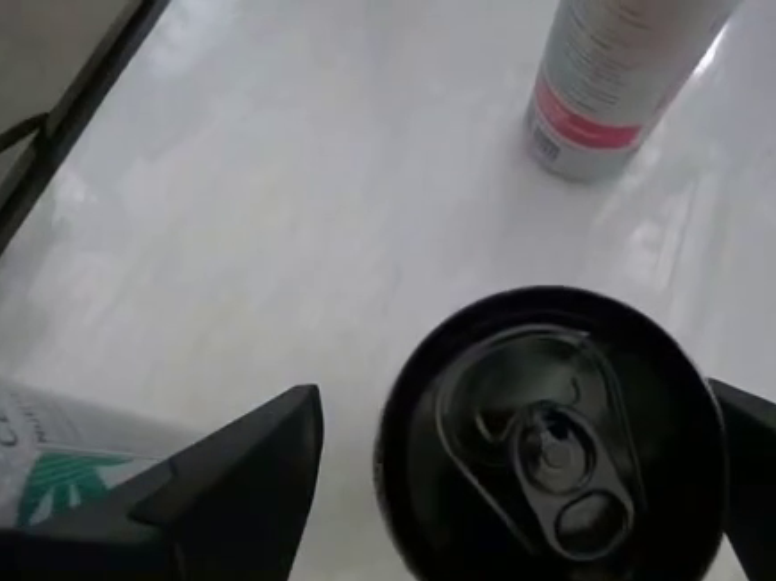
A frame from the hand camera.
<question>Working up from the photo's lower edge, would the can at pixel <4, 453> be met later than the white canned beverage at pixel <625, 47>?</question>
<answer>no</answer>
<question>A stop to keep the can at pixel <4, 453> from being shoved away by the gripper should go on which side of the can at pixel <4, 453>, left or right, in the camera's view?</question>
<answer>left</answer>
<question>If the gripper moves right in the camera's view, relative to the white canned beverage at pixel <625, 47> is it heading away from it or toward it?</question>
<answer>toward it</answer>
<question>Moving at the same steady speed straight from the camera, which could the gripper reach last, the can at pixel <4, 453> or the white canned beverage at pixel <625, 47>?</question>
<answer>the white canned beverage</answer>
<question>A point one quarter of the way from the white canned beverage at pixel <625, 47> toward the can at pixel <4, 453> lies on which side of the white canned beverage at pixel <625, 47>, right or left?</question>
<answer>left</answer>
